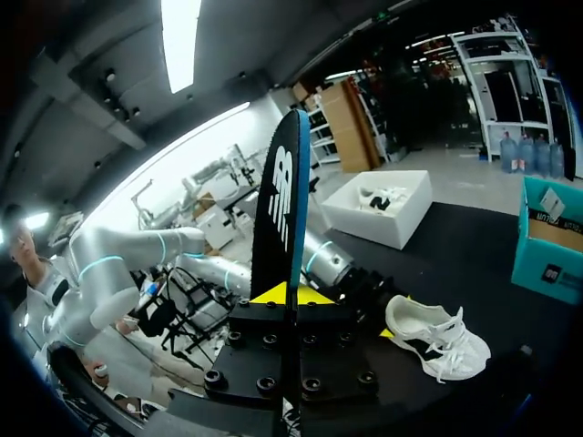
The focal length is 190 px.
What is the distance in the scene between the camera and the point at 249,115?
438.2cm

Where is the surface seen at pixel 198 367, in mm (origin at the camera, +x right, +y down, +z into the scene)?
(-854, 1398, 1181)

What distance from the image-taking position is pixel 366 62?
239.8 cm

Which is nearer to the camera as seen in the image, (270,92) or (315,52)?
(315,52)

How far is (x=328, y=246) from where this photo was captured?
0.457 meters

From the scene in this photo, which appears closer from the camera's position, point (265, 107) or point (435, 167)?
point (435, 167)

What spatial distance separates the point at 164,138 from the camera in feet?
11.975

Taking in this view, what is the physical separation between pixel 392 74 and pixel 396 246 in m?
4.508

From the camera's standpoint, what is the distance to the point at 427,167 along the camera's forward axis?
2.336 metres

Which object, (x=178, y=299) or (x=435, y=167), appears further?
(x=435, y=167)

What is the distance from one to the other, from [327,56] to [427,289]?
4699 millimetres

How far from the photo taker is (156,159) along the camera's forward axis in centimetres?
361.3

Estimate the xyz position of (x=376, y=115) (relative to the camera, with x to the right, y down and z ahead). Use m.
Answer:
(1.537, -1.792, 2.925)

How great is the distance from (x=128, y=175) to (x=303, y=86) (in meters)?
4.840

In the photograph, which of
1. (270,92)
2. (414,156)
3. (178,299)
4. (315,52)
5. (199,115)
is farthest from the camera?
(270,92)

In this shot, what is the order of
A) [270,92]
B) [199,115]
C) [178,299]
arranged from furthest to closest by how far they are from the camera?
1. [270,92]
2. [199,115]
3. [178,299]

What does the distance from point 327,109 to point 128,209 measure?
5.066 meters

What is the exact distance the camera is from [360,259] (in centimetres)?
63.7

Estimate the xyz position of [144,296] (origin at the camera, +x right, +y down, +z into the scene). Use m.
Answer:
(-1.417, 0.791, 1.324)

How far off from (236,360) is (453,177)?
2770 mm

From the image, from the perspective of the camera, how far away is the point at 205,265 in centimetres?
57.2

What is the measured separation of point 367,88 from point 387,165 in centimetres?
144.0

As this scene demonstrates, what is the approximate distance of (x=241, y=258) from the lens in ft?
9.808
